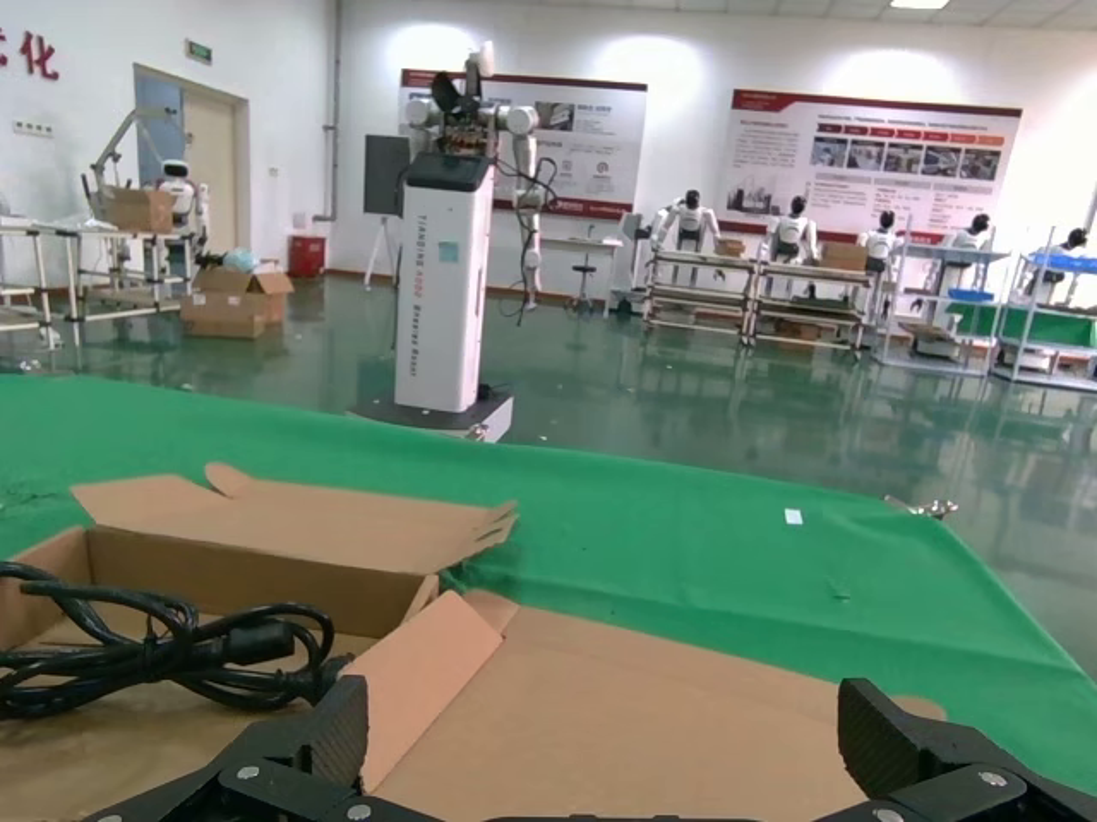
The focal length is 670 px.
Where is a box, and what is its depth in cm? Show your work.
Pixel: (134, 209)
Opposite edges: (137, 232), (140, 189)
Apparent size = √((140 - 137)² + (232 - 189)²) = 43 px
Actual size ≈ 29.9 cm
Distance = focal length · actual size / apparent size = 670 · 29.9 / 43 = 465.9 cm
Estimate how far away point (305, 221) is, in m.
6.920
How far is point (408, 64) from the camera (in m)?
6.519
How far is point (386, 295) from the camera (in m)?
6.543
